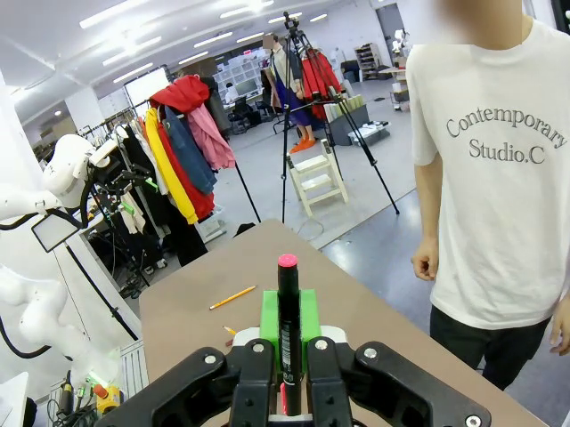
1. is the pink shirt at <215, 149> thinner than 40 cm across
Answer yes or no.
yes
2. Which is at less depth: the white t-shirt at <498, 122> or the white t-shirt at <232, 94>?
the white t-shirt at <498, 122>
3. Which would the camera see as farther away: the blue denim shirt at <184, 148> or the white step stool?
the white step stool
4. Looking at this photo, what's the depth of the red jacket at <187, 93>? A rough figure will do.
194 cm
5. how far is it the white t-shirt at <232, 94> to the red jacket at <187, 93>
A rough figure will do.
472 cm
